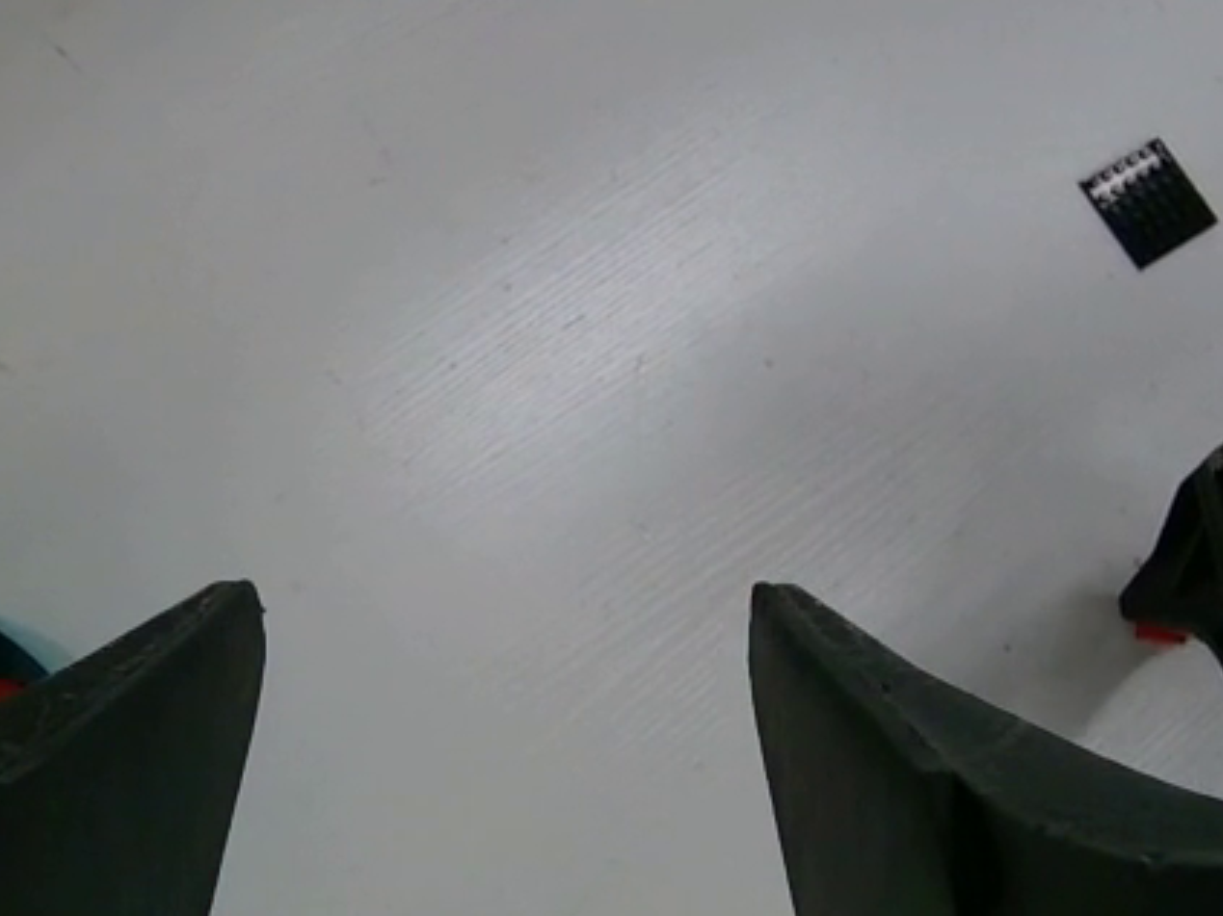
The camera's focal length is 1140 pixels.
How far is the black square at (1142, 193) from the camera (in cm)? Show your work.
Actual span ≈ 4.7 cm
Endpoints: (1119, 160), (1179, 245)
Span in pixels = √((1179 − 1119)² + (245 − 160)²) = 104 px
Distance = focal length × actual span ÷ span in pixels = 1140 × 4.7 ÷ 104 = 51.5 cm
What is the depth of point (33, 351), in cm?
42.5
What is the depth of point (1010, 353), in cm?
47.9
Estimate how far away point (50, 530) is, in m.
0.412
